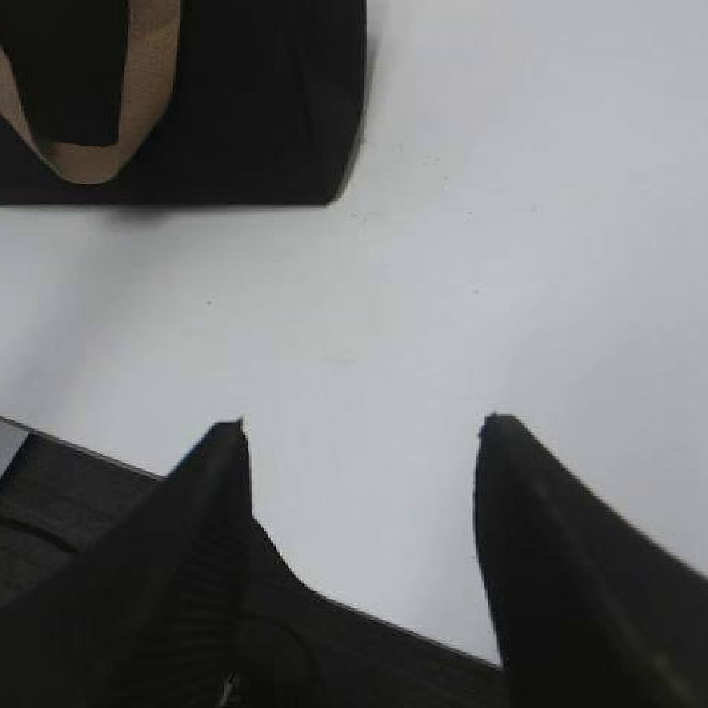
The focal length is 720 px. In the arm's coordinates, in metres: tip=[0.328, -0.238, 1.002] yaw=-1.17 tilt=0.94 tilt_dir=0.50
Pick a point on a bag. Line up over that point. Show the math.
Bag: pixel (250, 102)
Spot straight below the gripper: (427, 632)
Error right in the image ≈ -0.075 m
Error up in the image ≈ 0.244 m
Image right, in the arm's axes = (cos(yaw), sin(yaw)) = (cos(-1.17), sin(-1.17)) = (0.390, -0.921)
Image up, in the arm's axes = (-sin(yaw), cos(yaw)) = (0.921, 0.390)
Move = error right × image right + error up × image up = -0.075 × (0.390, -0.921) + 0.244 × (0.921, 0.390) = (0.195, 0.164) m
Goal = tip + move = (0.328, -0.238) + (0.195, 0.164) = (0.523, -0.074) m
Length of the move = √(0.195² + 0.164²) = 0.255 m
Lined up already (within 0.02 m)? 0.255 ≥ 0.02, so no
